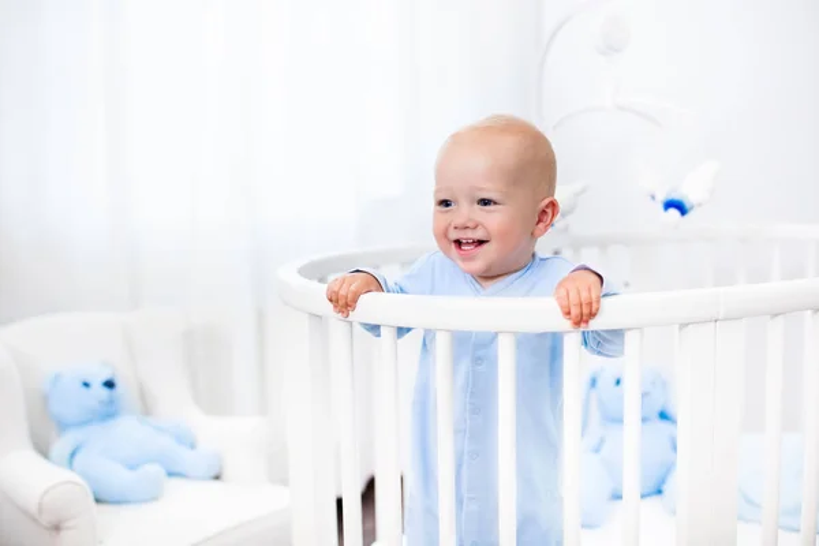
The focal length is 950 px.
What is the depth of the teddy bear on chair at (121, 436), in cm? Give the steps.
Edges: (68, 368), (210, 479)
True span ~ 29.4 cm
Span in the image = sqrt((210 - 68)**2 + (479 - 368)**2) = 180 px
Depth = focal length * true span / span in the image = 950 * 29.4 / 180 = 155.2 cm
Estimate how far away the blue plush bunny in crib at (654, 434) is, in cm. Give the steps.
Edges: (600, 365), (599, 525)
True span ~ 26.3 cm
Span in the image = sqrt((600 - 599)**2 + (525 - 365)**2) = 160 px
Depth = focal length * true span / span in the image = 950 * 26.3 / 160 = 156.2 cm
